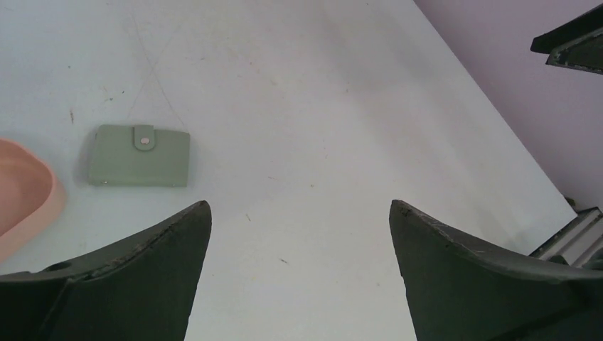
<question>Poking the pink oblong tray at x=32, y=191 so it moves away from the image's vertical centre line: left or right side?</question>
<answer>right</answer>
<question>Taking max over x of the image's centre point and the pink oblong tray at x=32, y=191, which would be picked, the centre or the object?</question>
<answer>the centre</answer>
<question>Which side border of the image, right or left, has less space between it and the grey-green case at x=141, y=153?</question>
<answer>left</answer>
